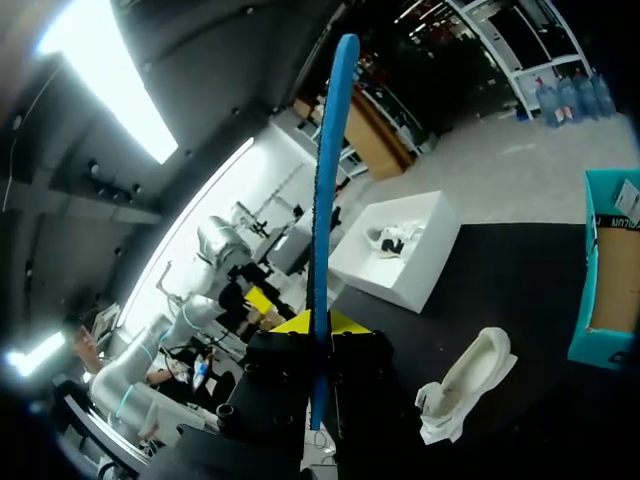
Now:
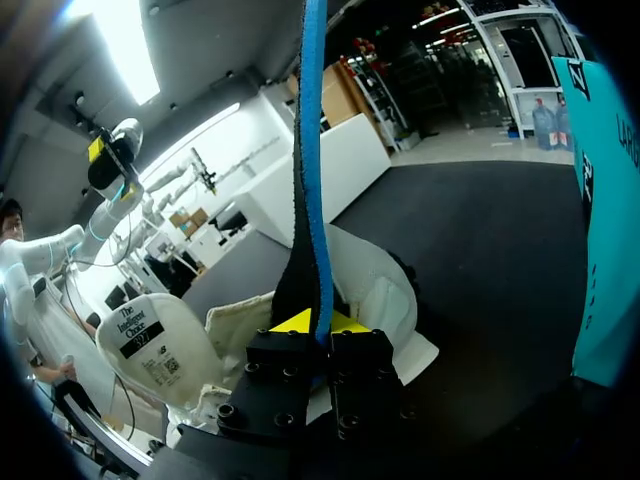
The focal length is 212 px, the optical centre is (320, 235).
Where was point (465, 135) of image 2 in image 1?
[478, 125]
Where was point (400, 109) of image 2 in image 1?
[412, 113]
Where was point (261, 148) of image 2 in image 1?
[288, 178]
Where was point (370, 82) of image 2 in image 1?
[379, 94]
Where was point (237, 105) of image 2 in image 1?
[251, 139]
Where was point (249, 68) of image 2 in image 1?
[253, 101]
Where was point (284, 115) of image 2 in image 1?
[300, 140]
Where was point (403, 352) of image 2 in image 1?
[503, 362]
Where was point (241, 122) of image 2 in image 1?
[259, 156]
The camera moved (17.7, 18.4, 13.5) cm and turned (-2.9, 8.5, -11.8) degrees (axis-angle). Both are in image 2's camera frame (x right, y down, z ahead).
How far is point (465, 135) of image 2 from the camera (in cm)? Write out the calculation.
Match in image 1: (478, 125)
Lens distortion: too large to triangulate
Estimated depth ≈ 218.6 cm
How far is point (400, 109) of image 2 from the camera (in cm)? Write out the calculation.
Match in image 1: (412, 113)
Lens distortion: too large to triangulate
Estimated depth ≈ 278.6 cm
